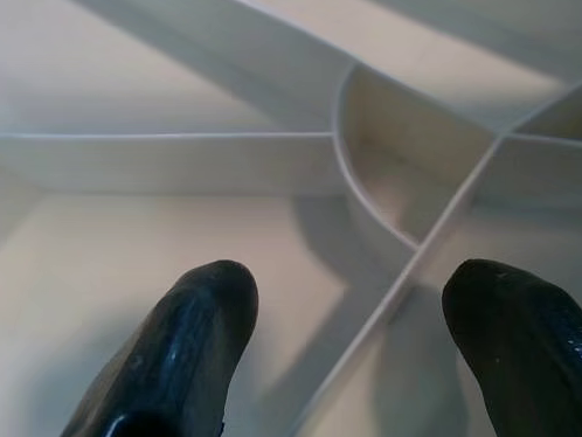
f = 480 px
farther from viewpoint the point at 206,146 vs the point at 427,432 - the point at 206,146
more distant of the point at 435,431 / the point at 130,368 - the point at 435,431
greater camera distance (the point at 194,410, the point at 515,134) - the point at 515,134
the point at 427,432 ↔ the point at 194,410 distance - 2.3 inches
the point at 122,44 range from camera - 7.7 inches
